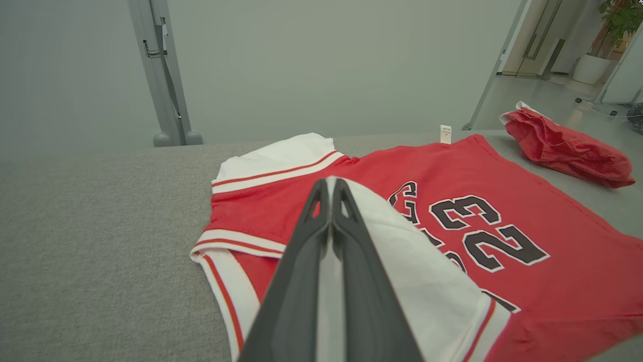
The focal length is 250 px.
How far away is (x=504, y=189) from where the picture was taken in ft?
0.960

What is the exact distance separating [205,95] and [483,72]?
2.739 feet

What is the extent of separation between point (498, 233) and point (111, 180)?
393mm

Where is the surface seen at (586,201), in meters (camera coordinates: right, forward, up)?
(0.347, 0.305, -0.038)

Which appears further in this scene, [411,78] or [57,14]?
[411,78]

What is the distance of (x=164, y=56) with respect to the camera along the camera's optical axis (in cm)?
50.4

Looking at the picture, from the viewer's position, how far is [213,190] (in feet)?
0.752

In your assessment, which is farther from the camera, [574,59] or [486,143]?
[574,59]

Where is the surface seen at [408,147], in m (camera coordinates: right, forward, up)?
(0.125, 0.354, 0.037)

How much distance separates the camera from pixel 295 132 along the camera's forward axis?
703 millimetres

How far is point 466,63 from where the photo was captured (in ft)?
2.421

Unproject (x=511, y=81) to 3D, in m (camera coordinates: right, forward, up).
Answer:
(2.325, 2.924, 1.125)

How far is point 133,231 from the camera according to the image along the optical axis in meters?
0.197

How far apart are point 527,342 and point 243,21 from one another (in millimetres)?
642

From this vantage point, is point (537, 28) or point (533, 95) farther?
point (537, 28)

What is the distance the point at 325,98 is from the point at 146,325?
0.620 meters

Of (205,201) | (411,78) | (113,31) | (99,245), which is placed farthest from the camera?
(411,78)

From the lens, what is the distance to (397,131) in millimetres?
813

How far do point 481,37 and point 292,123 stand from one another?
24.09 inches

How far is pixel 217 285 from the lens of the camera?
16.1 cm

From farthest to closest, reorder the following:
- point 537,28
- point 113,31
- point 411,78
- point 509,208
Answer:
1. point 537,28
2. point 411,78
3. point 113,31
4. point 509,208

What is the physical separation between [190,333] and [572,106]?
3.384 meters

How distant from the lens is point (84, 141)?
53.4cm
